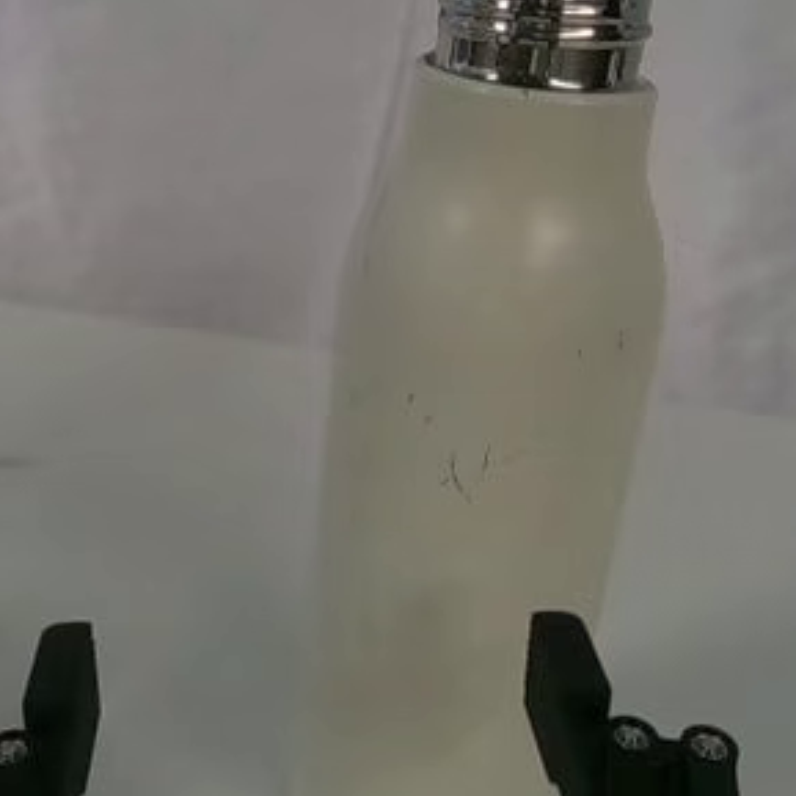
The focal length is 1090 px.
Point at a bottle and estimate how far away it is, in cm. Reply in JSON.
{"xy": [502, 296], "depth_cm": 20.0}
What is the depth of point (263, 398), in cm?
52.8
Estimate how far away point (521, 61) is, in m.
0.19
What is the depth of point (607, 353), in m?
0.21
